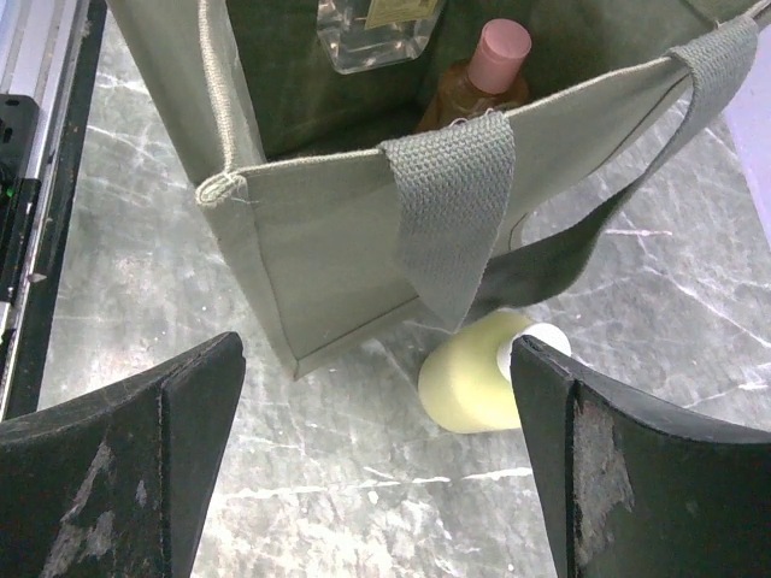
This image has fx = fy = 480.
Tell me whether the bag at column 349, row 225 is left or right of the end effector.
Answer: left
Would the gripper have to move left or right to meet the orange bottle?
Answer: right
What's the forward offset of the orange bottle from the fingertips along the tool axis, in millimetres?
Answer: 202
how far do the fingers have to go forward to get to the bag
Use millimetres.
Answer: 56
